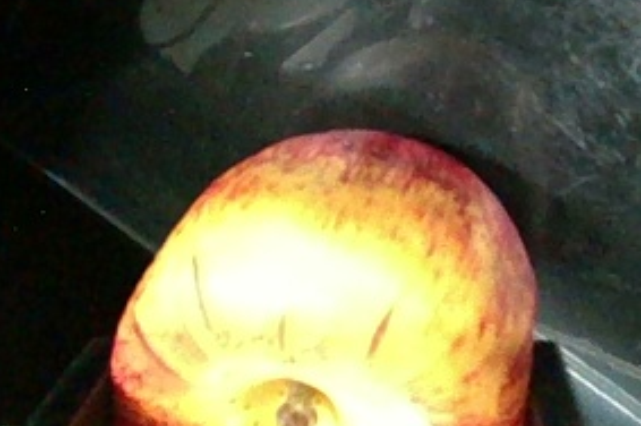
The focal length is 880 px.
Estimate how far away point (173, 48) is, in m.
0.186
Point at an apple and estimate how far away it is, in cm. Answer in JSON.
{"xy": [325, 368], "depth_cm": 12.2}
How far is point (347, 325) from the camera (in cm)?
12.1
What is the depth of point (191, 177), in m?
0.193
